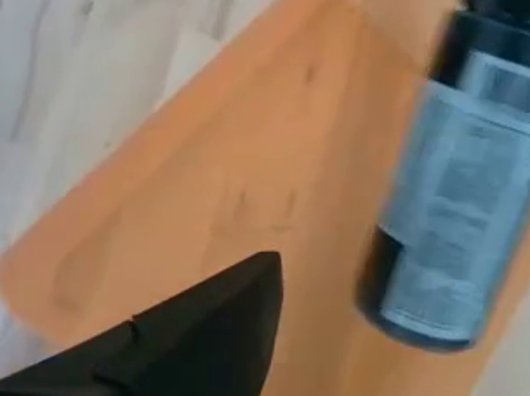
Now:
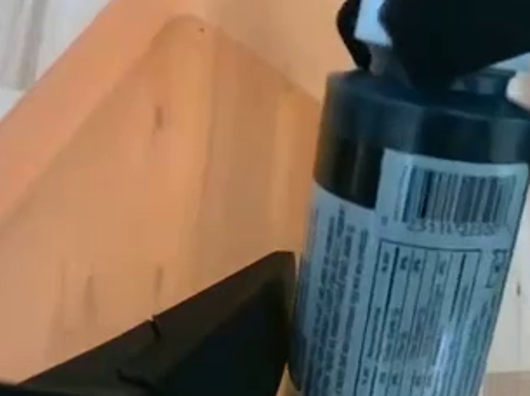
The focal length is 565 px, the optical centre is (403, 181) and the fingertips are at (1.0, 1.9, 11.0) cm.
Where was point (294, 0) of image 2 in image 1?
out of view
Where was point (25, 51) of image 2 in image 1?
[220, 8]
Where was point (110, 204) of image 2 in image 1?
[265, 135]
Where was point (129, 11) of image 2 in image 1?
out of view
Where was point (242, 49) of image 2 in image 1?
[379, 28]
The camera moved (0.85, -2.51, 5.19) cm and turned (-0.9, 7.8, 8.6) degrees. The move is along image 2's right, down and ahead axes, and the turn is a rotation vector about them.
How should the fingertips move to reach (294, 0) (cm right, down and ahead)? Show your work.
Same point in image 1: out of view, so can't triangulate
Depth ≈ 26.9 cm
Right of the camera = (x - centre x) * depth / focal length = (294 - 403) * 26.9 / 565 = -5.2 cm
Down from the camera = (y - centre y) * depth / focal length = (0 - 181) * 26.9 / 565 = -8.6 cm
Offset = (right, down, depth) - fingertips = (-5.2, -8.6, 26.9) - (1.0, 1.9, 11.0) = (-6.2, -10.5, 15.9) cm
Is that point where the fingertips would close? no
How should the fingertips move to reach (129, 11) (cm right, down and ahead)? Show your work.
Same point in image 1: out of view, so can't triangulate
Depth ≈ 23.0 cm
Right of the camera ≈ -11.3 cm
Down from the camera ≈ -7.0 cm
Offset = (right, down, depth) - fingertips = (-11.3, -7.0, 23.0) - (1.0, 1.9, 11.0) = (-12.3, -8.9, 12.0) cm
Is that point where the fingertips would close? no
